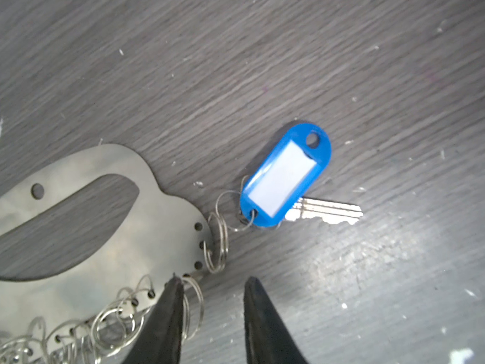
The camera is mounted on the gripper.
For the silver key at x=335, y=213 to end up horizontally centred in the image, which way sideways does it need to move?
Left
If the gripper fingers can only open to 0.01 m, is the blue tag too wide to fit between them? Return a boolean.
True
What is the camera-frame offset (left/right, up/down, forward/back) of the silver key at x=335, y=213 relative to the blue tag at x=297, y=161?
Right 0.018 m, then down 0.022 m, then forward 0.003 m
